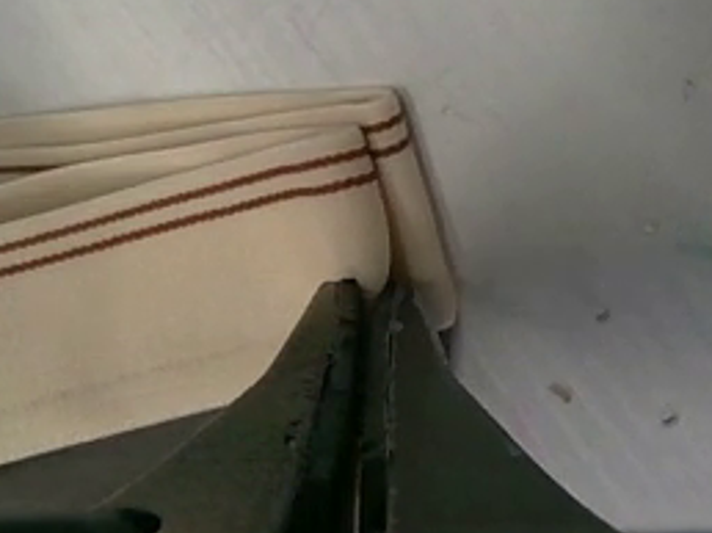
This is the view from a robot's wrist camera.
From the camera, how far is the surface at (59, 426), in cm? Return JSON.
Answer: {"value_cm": 17.2}
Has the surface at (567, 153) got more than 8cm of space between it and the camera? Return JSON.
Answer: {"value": true}
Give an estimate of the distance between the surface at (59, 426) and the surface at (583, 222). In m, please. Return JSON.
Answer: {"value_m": 0.086}
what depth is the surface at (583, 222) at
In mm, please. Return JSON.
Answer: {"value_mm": 140}
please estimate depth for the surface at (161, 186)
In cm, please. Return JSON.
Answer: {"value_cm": 15.3}
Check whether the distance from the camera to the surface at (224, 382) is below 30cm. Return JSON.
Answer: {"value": true}
